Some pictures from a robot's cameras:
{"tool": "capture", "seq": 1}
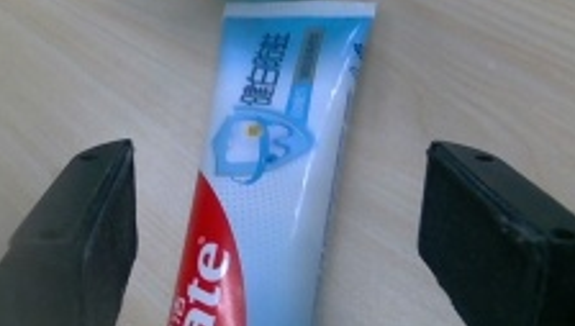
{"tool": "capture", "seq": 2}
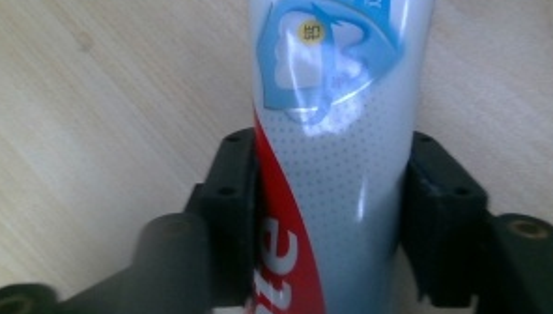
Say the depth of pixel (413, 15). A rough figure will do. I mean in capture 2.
The depth of pixel (413, 15) is 3 inches.
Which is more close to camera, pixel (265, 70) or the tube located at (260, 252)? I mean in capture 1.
Out of pixel (265, 70) and the tube located at (260, 252), closest to the camera is the tube located at (260, 252).
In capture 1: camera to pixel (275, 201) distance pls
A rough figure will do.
The image puts pixel (275, 201) at a depth of 6 inches.
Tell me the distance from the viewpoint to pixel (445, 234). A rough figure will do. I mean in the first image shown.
Pixel (445, 234) lies at roughly 4 inches from the camera.
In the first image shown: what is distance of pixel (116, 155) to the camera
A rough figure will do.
The image puts pixel (116, 155) at a depth of 4 inches.
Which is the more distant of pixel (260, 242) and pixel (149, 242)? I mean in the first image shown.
Of pixel (260, 242) and pixel (149, 242), the camera is farther from pixel (149, 242).
